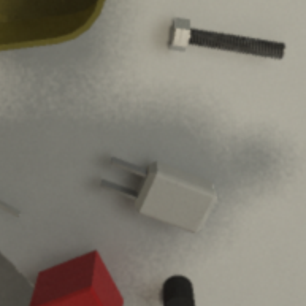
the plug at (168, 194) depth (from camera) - 11 inches
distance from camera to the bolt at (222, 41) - 10 inches
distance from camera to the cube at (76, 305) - 11 inches
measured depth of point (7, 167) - 11 inches
